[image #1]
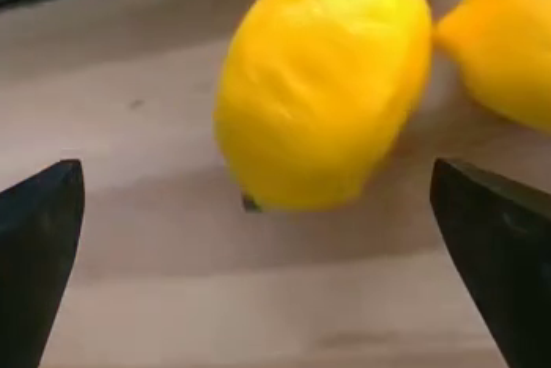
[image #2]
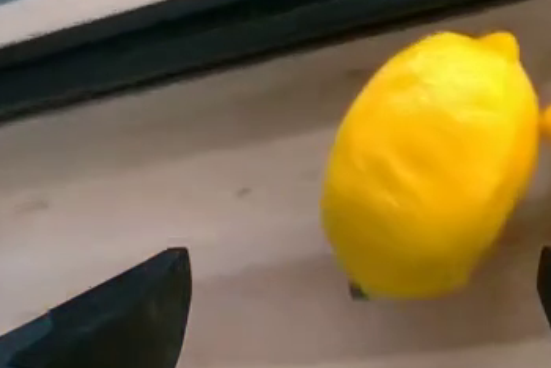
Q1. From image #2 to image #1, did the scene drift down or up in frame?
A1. up

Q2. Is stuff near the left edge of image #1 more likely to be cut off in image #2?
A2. no

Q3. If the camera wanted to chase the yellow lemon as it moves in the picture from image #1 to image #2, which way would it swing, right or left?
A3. right

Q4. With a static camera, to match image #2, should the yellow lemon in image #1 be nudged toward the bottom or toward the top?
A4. toward the bottom

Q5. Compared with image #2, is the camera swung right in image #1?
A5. yes

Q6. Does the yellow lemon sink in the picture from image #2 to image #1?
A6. no

